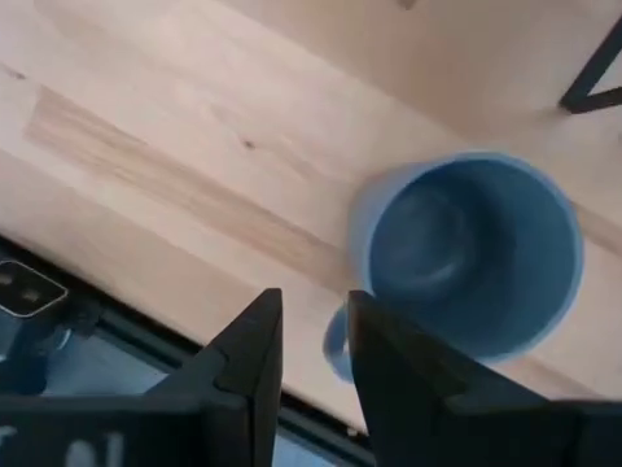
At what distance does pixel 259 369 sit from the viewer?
0.213 ft

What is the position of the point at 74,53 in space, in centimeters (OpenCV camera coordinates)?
(-14.2, -10.8, 24.2)

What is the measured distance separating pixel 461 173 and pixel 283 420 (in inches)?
7.28

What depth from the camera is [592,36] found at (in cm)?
25.2

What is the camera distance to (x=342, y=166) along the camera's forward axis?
0.256 meters

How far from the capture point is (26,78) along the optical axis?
24.2 cm

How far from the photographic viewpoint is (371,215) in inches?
7.20

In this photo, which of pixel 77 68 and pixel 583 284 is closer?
pixel 77 68

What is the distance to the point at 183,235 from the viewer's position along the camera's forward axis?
258mm

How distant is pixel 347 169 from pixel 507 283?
10.6 cm

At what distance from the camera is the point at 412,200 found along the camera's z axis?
10.19 inches

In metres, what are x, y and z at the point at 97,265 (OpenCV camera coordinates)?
(-0.135, 0.020, 0.258)

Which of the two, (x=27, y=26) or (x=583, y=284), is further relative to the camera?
(x=583, y=284)

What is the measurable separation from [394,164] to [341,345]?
0.114 m

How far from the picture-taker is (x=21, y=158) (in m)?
0.248

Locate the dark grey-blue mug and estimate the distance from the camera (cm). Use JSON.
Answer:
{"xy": [469, 253], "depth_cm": 26.1}

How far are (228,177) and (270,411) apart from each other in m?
0.191
